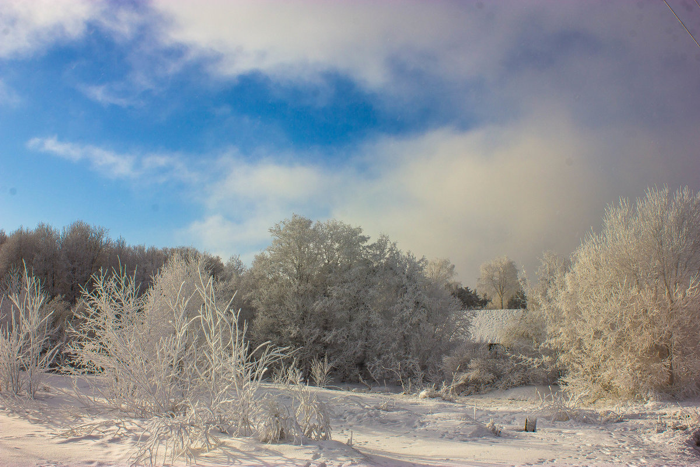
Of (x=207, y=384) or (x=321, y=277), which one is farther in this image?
(x=321, y=277)

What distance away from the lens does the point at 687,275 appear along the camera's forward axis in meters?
10.0

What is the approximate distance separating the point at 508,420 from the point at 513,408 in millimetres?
2130

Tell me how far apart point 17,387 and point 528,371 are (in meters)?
14.1

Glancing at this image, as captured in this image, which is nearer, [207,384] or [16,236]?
[207,384]

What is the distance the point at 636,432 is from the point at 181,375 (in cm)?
707

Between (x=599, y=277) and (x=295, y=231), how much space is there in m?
15.1

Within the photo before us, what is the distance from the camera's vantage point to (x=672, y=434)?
20.7 ft

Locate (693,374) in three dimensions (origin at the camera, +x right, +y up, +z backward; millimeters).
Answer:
(7829, -3207, -9281)

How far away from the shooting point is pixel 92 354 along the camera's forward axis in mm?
6121

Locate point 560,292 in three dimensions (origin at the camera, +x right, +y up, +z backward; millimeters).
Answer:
(6751, -1882, -13086)

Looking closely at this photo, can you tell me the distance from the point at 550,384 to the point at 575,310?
3.68 metres

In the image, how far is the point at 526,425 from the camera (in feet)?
22.8

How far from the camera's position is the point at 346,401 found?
9.07 m

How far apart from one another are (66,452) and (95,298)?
4790 millimetres

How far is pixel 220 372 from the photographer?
4637 millimetres

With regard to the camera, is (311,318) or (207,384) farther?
(311,318)

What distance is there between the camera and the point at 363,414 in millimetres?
7934

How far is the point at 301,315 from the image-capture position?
2133cm

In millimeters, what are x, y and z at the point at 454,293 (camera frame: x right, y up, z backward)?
(10513, -6096, -41156)

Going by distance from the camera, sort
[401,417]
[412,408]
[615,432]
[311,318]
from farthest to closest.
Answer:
[311,318], [412,408], [401,417], [615,432]

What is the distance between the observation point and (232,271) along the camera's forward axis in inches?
1089

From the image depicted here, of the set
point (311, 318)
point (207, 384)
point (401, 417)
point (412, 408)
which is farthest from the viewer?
point (311, 318)
